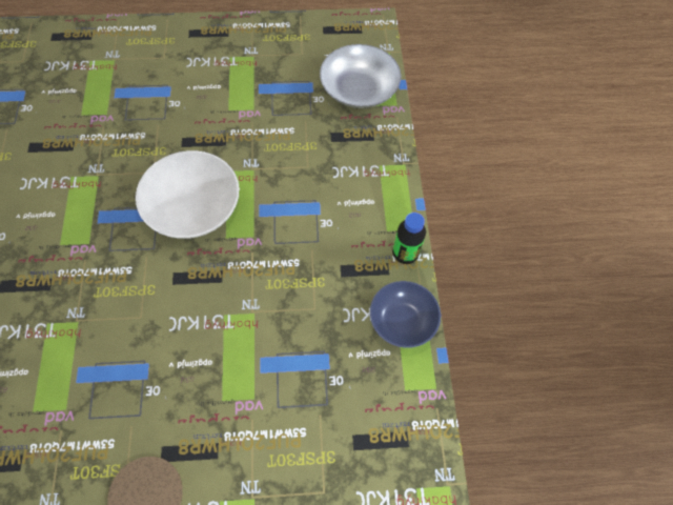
the surface at column 227, row 215 z-depth: 1.038m
the surface at column 559, row 40 z-depth: 2.414m
the surface at column 613, row 182 z-depth: 2.108m
the bottle seen at column 409, row 239 z-depth: 0.961m
the bowl seen at column 187, row 195 z-depth: 1.080m
the surface at column 435, row 220 z-depth: 2.018m
nearer to lens (the surface at column 312, row 436 / the surface at column 378, row 80): The surface at column 312, row 436
spatial distance the bowl seen at column 187, row 195 to the bottle seen at column 409, row 239: 0.414m
